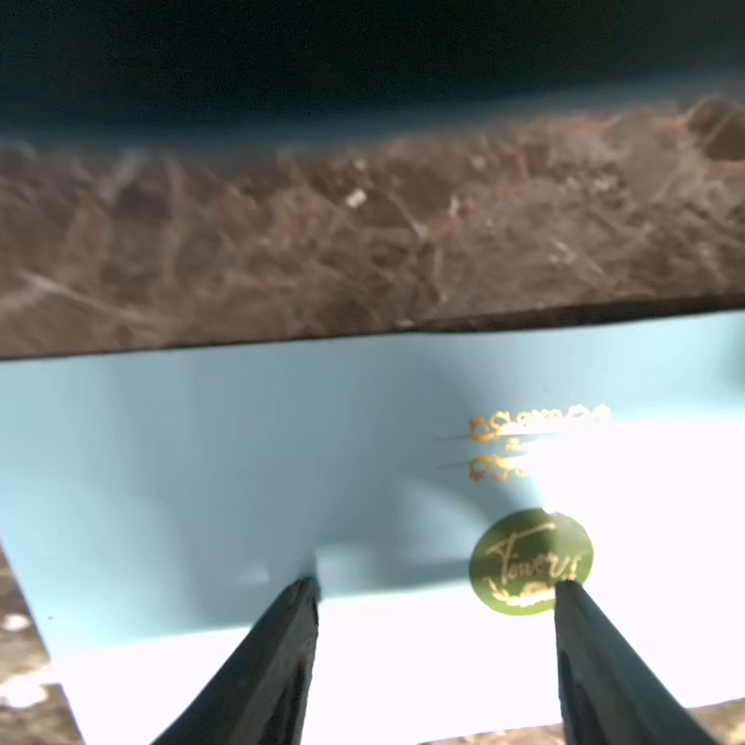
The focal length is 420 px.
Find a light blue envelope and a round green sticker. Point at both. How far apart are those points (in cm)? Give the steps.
Light blue envelope: at (185, 477), depth ≈ 8.2 cm
Round green sticker: at (532, 552), depth ≈ 9.8 cm
Offset in the image plane ≈ 7.5 cm
Depth offset = 9.8 − 8.2 = 1.6 cm
Straight-line distance = √(offset in the image plane² + depth offset²) = √(7.5² + 1.6²) = 7.7 cm
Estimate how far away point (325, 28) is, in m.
0.06
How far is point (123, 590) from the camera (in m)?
0.09
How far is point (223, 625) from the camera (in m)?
0.10
